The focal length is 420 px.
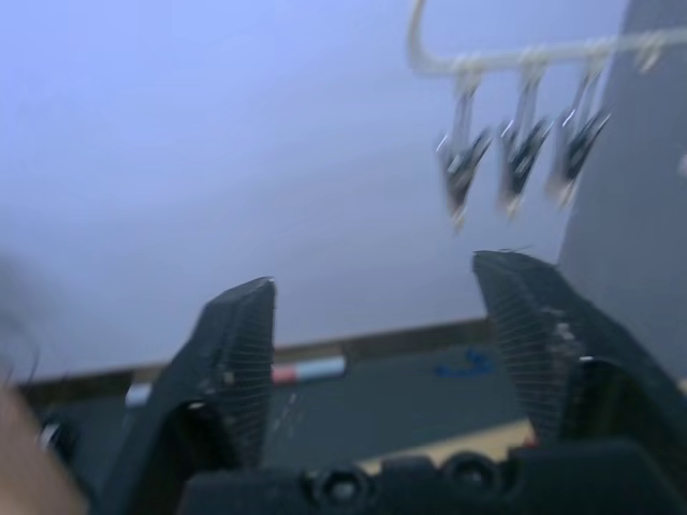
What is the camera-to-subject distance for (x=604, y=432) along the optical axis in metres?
0.068

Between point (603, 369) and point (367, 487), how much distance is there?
1.59 inches

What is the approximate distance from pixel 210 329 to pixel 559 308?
0.202 feet

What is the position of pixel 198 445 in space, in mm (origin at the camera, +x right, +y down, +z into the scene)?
(-24, 31, 70)

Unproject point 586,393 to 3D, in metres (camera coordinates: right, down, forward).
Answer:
(0.038, 0.022, 0.066)

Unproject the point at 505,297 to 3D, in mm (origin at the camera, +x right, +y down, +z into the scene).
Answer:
(32, 8, 84)

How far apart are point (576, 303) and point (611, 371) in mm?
13

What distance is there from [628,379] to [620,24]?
99.2cm

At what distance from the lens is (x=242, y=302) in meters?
0.084

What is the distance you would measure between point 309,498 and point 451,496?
0.70 inches

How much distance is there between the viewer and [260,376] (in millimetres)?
82

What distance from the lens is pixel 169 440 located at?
0.218ft

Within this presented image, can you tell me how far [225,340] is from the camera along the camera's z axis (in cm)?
7.4

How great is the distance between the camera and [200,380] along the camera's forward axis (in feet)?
0.223

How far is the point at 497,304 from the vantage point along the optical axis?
8.9cm

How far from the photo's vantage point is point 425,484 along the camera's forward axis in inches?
2.03

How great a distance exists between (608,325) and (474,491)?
38 mm

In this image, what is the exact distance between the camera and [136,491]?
60 mm
